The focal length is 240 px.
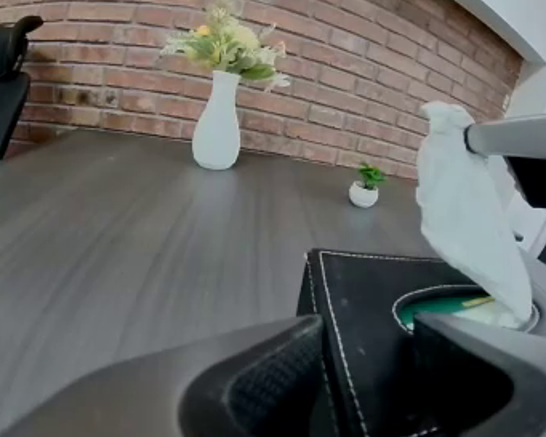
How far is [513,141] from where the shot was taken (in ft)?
0.329

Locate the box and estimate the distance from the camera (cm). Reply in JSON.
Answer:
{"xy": [354, 292], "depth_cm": 12.5}

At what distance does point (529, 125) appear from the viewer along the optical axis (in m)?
0.088

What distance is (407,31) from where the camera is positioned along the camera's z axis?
0.553 m

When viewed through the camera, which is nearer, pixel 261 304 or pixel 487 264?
pixel 487 264

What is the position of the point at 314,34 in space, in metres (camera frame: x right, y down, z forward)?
(0.080, -0.522, 0.581)

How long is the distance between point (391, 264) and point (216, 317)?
0.523 ft

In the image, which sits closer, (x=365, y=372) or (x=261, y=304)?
(x=365, y=372)

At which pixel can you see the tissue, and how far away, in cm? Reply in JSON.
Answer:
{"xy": [474, 213], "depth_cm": 12.9}

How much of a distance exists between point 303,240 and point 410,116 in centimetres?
65.9

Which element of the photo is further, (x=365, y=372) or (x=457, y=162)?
(x=457, y=162)

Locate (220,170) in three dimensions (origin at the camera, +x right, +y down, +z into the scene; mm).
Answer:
(-118, -103, 551)

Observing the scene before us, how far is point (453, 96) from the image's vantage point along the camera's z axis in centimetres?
64.3

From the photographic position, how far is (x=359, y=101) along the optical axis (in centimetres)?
67.0

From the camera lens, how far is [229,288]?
25.5 cm

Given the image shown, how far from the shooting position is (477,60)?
0.567 metres

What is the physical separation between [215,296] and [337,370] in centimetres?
17.0

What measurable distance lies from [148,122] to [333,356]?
78.0 centimetres

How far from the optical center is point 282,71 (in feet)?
2.080
